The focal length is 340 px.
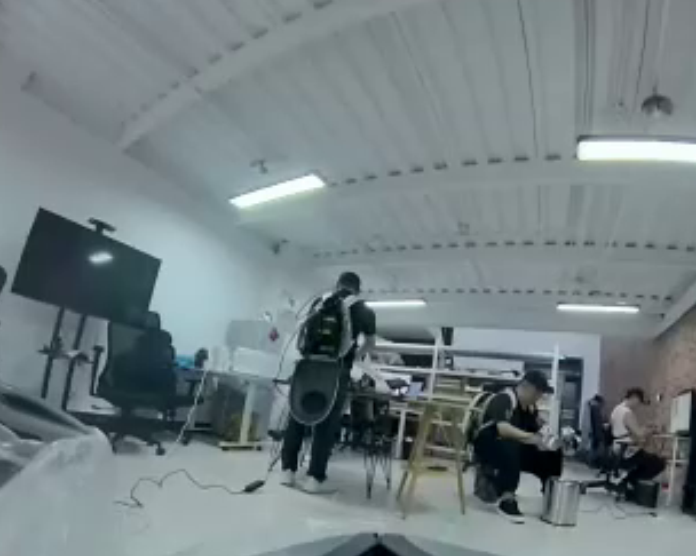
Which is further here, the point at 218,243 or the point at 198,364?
the point at 218,243

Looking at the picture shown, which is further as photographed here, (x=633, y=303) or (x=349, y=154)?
(x=633, y=303)

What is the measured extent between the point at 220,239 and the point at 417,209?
245.8cm

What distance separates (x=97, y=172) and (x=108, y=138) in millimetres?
412

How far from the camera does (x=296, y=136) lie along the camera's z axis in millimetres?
3279

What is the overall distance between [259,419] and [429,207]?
311.2cm

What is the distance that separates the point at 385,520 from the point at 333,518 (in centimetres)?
29.5

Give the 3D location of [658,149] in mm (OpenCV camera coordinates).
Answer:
(1924, -964, 1769)

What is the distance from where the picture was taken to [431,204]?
3844mm

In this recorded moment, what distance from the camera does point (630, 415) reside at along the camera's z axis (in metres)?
2.666

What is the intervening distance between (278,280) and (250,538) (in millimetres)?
4276

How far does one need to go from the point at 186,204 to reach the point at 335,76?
2390mm

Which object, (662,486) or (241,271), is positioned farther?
(241,271)

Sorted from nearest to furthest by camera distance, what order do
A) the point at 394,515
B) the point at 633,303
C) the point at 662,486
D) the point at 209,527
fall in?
1. the point at 209,527
2. the point at 394,515
3. the point at 662,486
4. the point at 633,303

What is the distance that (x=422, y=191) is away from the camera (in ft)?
11.062

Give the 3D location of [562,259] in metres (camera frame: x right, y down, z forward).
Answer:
(2.536, -0.330, 3.780)

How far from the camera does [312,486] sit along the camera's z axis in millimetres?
1950

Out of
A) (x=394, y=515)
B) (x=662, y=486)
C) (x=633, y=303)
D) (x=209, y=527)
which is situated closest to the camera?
(x=209, y=527)

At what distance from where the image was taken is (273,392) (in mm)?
4163

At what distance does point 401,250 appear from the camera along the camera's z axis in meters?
4.897

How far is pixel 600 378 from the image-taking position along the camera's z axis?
426.2cm

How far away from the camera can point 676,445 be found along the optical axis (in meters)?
2.206

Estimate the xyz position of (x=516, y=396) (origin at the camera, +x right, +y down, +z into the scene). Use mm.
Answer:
(1269, 850, 2294)
